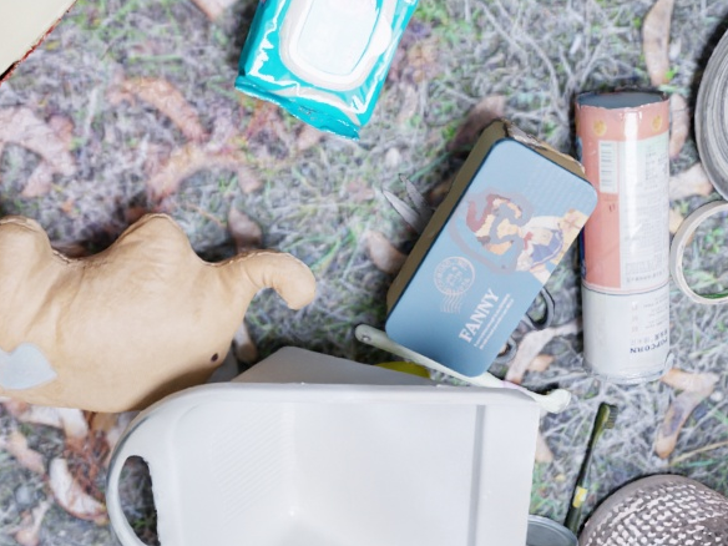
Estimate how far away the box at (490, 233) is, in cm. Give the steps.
Edges: (549, 146), (423, 356)
Physical size across the line of sight ≈ 17.5 cm
Size in the image = √((549 − 423)² + (356 − 146)²) = 245 px
Focal length ≈ 1140 px
Distance = focal length × physical size ÷ size in the image = 1140 × 17.5 ÷ 245 = 81.4 cm
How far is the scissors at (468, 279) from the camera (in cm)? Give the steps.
Edges: (545, 160), (425, 357)
Physical size across the line of sight ≈ 17.4 cm
Size in the image = √((545 − 425)² + (357 − 160)²) = 231 px
Distance = focal length × physical size ÷ size in the image = 1140 × 17.4 ÷ 231 = 85.9 cm
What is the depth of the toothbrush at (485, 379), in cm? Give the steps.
Edges: (353, 335), (569, 405)
Physical size across the line of sight ≈ 17.7 cm
Size in the image = √((569 − 353)² + (405 − 335)²) = 227 px
Distance = focal length × physical size ÷ size in the image = 1140 × 17.7 ÷ 227 = 88.9 cm
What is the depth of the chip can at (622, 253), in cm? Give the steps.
Edges: (622, 90), (622, 383)
Physical size across the line of sight ≈ 22.1 cm
Size in the image = 383 − 90 = 293 px
Distance = focal length × physical size ÷ size in the image = 1140 × 22.1 ÷ 293 = 86.0 cm
